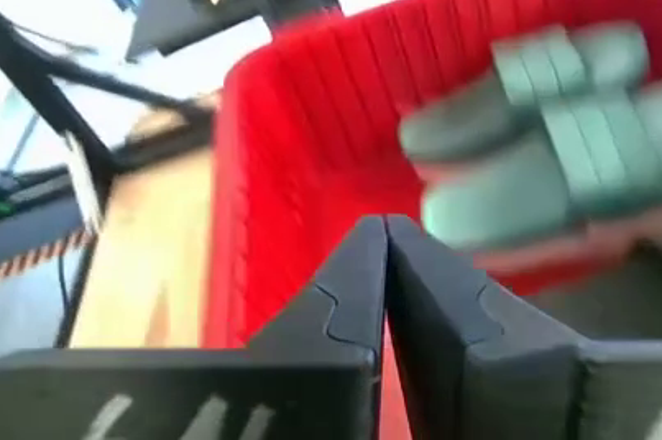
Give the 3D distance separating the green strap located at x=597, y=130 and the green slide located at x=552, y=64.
approx. 11.1 centimetres
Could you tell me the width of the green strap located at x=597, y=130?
approx. 7.3 centimetres
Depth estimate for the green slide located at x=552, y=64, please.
approx. 52.3 centimetres
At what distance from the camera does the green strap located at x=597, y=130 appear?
approx. 43.4 centimetres
